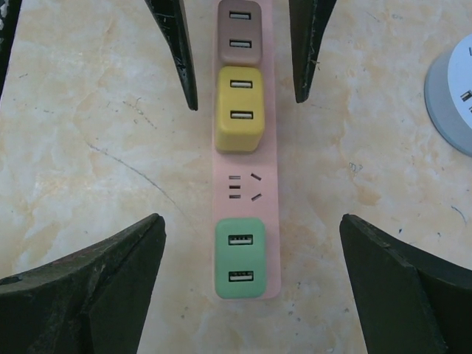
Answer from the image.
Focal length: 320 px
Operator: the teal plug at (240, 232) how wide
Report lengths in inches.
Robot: 1.0in.
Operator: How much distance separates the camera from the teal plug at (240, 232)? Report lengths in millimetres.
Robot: 161mm.
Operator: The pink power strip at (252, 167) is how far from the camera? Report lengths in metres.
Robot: 0.216m.
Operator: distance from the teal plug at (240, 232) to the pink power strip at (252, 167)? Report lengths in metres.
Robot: 0.065m.
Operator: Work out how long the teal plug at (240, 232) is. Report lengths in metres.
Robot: 0.039m.
